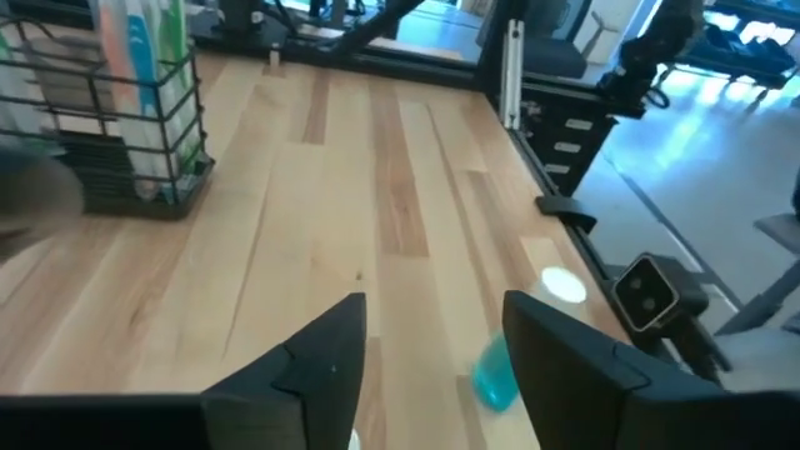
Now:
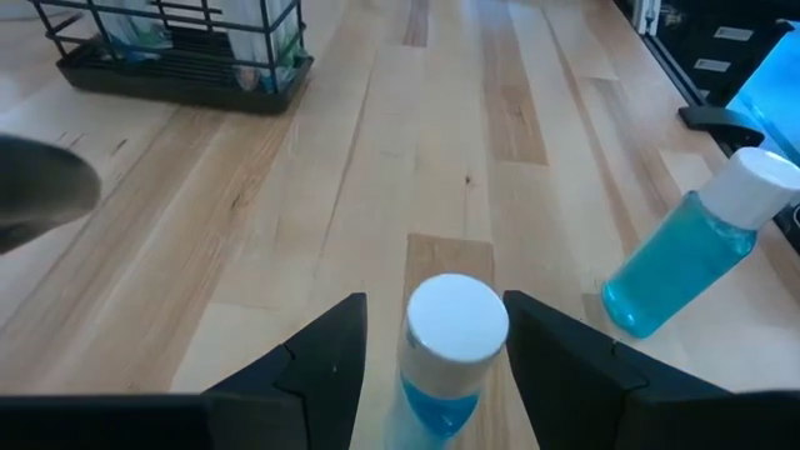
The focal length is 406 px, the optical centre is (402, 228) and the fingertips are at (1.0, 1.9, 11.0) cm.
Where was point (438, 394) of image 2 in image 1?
out of view
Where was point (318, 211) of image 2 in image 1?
[219, 321]
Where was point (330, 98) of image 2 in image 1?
[232, 199]
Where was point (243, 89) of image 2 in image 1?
[141, 198]
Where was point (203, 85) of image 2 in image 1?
[98, 195]
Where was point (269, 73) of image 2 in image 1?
[169, 185]
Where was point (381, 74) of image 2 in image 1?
[281, 173]
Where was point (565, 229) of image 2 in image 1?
[442, 317]
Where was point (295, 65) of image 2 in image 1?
[196, 172]
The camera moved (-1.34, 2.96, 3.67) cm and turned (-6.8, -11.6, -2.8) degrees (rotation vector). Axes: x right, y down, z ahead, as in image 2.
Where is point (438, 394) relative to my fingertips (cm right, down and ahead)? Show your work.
Match in image 1: out of view, so can't triangulate
Estimated depth ~ 9.0 cm
Right of the camera = (x - centre x) * depth / focal length = (438 - 402) * 9.0 / 406 = 0.8 cm
Down from the camera = (y - centre y) * depth / focal length = (394 - 228) * 9.0 / 406 = 3.7 cm
From the fingertips = (right, down, depth) - fingertips = (0.8, 3.7, 9.0) - (1.0, 1.9, 11.0) = (-0.2, 1.8, -2.0) cm
Between the fingers? yes
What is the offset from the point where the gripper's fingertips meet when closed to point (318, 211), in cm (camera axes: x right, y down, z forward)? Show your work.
Match in image 1: (219, 321)
Lens distortion: small
With the camera's turn undone = (219, 321) rotated by (6.8, 11.6, 2.8) degrees = (310, 261)
Disparity in y = 261 - 211 = 50 px
Pixels from centre = 261 - 228 = 33 px
Depth = (focal length * move down - pixels from centre * move ahead) / disparity = (406 * 2.96 - 33 * 3.67) / 50 = (1201.76 - 121.11) / 50 = 1080.65 / 50 = 21.6 cm
Right of the camera = (x - centre x) * depth / focal length = (318 - 402) * 21.6 / 406 = -4.5 cm
Down from the camera = (y - centre y) * depth / focal length = (211 - 228) * 21.6 / 406 = -0.9 cm
From the fingertips = (right, down, depth) - fingertips = (-4.5, -0.9, 21.6) - (1.0, 1.9, 11.0) = (-5.5, -2.8, 10.6) cm
Between the fingers? no
